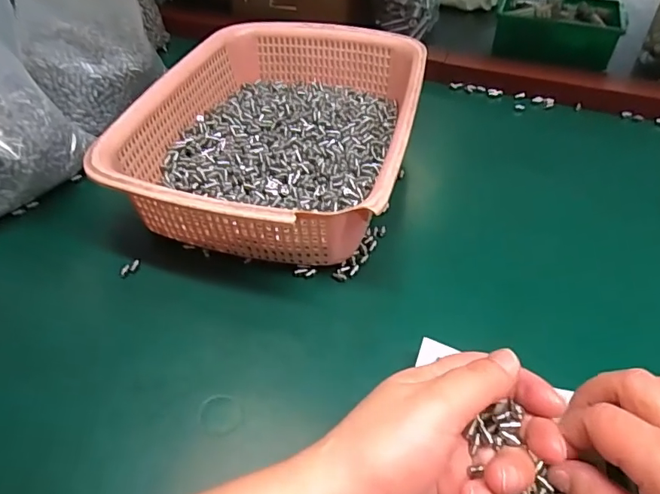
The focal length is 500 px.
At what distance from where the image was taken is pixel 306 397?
324 mm

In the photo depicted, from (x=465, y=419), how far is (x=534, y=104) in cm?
44.6

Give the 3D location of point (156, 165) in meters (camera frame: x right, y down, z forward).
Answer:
(-0.145, -0.068, 0.416)

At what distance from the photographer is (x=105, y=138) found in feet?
1.17

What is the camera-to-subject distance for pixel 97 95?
1.535ft

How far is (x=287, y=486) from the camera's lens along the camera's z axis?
190mm

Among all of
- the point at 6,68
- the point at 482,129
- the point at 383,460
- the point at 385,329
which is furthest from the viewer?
the point at 482,129

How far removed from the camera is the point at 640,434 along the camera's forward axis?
0.22m

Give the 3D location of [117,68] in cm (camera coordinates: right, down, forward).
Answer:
(-19.7, -16.6, 46.2)

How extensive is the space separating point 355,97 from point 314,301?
0.25 m

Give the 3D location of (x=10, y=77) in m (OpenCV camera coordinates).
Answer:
(-0.251, -0.133, 0.391)

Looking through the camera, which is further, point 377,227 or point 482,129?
point 482,129

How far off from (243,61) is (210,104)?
0.07m

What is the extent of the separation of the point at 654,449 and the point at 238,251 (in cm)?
26.6

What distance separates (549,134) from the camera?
531 millimetres

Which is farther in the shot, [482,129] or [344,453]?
[482,129]

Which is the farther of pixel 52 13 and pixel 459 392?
pixel 52 13

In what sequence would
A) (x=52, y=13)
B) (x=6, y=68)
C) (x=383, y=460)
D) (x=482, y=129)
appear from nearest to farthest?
(x=383, y=460) → (x=6, y=68) → (x=52, y=13) → (x=482, y=129)

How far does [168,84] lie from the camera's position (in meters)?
0.42

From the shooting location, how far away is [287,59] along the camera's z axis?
53.3 centimetres

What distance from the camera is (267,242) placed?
1.122 ft

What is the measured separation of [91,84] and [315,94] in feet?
0.69

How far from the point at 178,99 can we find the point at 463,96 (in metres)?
0.32
